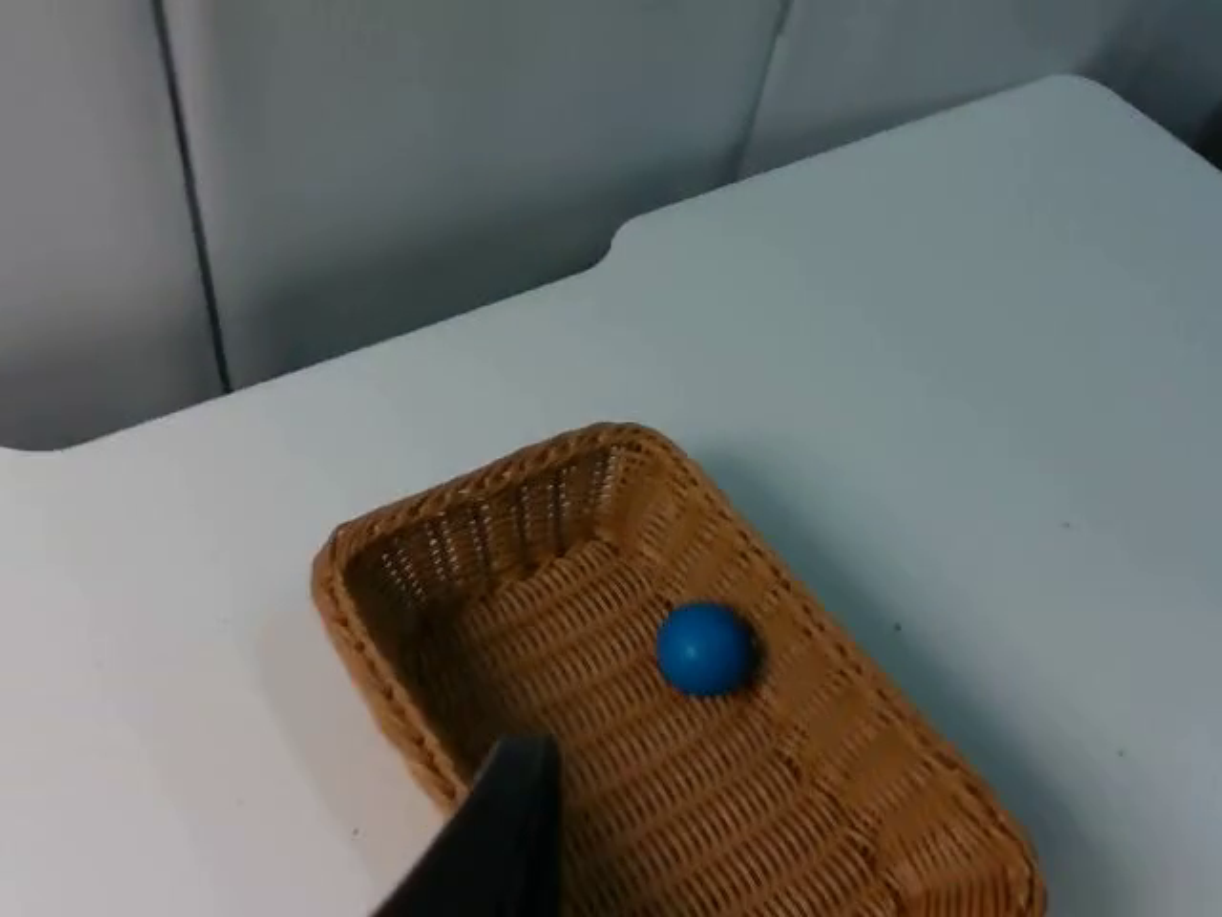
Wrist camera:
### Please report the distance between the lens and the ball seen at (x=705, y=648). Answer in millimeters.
544 millimeters

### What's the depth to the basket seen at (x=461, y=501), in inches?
21.5 inches

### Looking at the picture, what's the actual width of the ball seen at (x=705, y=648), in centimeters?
5.1 centimeters

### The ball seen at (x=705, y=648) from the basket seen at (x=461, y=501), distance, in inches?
5.2 inches

